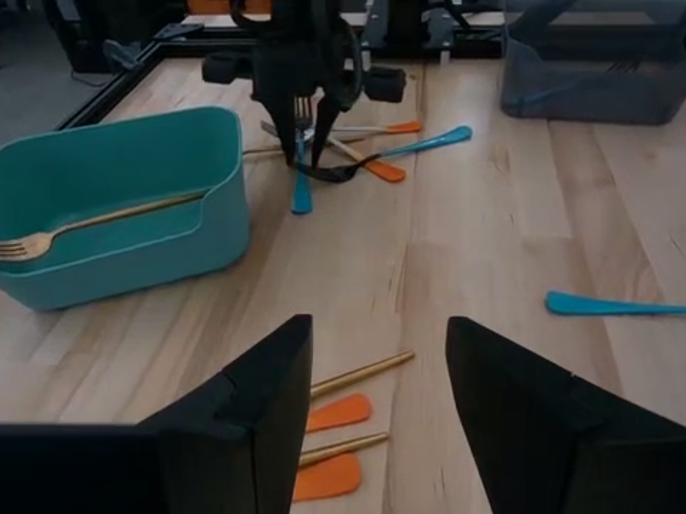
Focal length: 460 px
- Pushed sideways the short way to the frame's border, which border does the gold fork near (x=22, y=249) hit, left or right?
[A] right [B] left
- B
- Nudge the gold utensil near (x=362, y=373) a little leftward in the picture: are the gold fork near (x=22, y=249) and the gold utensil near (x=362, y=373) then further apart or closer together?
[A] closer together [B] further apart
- A
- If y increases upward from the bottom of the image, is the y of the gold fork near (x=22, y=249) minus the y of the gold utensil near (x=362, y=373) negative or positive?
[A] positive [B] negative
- A
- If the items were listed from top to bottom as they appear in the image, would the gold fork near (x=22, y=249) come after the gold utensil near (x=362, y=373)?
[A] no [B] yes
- A
